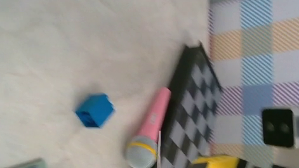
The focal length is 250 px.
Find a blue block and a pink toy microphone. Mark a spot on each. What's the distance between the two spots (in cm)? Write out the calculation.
Blue block: pixel (94, 110), depth: about 33.1 cm
Pink toy microphone: pixel (148, 132), depth: about 43.0 cm
Difference in the image plane: about 7.8 cm
Depth difference = 43.0 - 33.1 = 9.9 cm
Total distance = sqrt(difference in the image plane^2 + depth difference^2) = sqrt(7.8^2 + 9.9^2) = 12.6 cm
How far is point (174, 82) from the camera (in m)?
0.541
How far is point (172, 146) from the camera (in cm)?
47.9
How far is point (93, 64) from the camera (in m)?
0.373
